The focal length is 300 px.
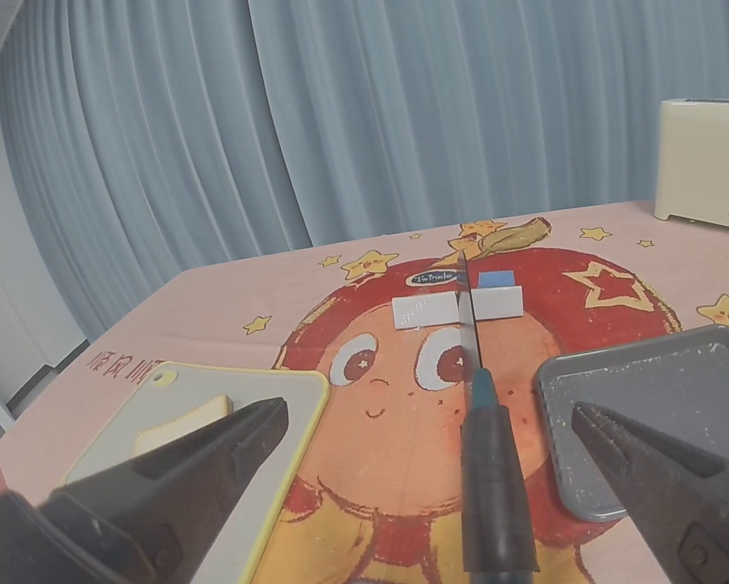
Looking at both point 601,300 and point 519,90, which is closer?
point 601,300

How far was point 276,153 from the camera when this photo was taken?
3.219 ft

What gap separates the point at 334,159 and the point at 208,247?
2.560 feet

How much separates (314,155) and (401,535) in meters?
1.014

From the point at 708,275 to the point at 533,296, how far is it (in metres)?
0.180

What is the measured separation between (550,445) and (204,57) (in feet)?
4.398

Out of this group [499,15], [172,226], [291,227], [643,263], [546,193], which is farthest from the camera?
[172,226]

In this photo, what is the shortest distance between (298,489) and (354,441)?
4.7 centimetres

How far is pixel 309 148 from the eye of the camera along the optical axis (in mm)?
939

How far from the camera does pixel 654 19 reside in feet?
1.260

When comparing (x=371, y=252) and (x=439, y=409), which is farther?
(x=371, y=252)

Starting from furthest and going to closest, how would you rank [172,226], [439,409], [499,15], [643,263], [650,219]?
1. [172,226]
2. [499,15]
3. [650,219]
4. [643,263]
5. [439,409]

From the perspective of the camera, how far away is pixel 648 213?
0.293 metres

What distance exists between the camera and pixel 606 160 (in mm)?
654

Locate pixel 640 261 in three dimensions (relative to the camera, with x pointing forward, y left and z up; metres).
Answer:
(0.229, -0.277, 0.025)

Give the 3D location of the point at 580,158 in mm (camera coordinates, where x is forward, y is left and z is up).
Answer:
(697, -629, 391)

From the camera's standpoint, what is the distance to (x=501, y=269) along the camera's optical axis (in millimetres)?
307

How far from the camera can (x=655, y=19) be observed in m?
0.380

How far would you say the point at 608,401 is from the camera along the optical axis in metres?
0.138

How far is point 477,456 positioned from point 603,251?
294 millimetres

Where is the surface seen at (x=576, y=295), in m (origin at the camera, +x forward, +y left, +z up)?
(0.229, -0.186, -0.008)

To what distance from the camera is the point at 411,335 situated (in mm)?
267

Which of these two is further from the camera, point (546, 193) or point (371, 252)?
point (546, 193)
